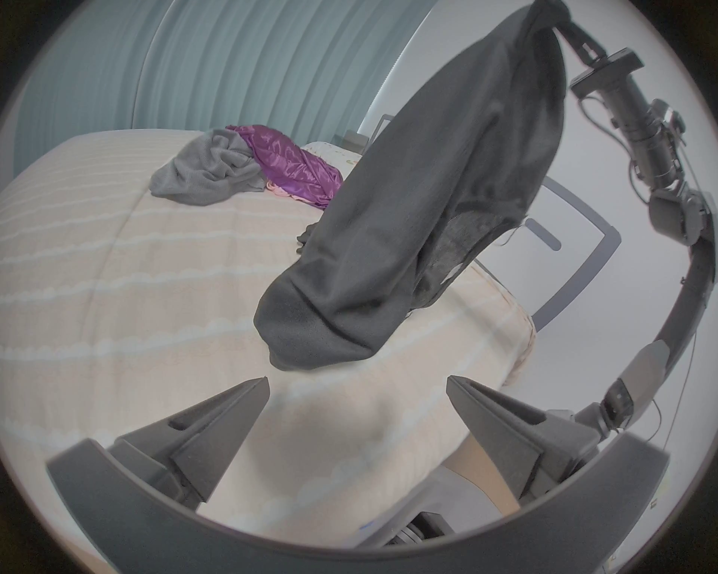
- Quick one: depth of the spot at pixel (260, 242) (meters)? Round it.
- 0.26 meters.
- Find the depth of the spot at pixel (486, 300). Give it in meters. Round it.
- About 0.50 meters.
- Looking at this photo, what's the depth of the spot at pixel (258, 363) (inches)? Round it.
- Depth: 6 inches.
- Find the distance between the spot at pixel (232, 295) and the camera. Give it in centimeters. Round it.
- About 18 centimeters.
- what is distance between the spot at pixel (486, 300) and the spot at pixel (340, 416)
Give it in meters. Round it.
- 0.53 meters
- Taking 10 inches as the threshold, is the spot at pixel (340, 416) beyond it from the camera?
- no
